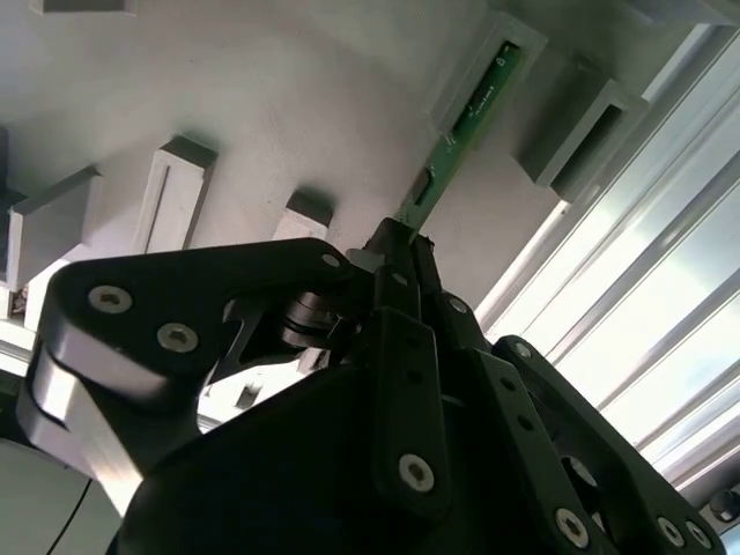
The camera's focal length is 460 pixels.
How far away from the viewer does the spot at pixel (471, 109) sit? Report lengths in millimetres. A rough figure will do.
about 135 millimetres
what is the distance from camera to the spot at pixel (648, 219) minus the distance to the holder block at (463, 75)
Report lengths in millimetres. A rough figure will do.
about 47 millimetres
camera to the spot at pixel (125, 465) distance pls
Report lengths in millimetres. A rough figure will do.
about 65 millimetres
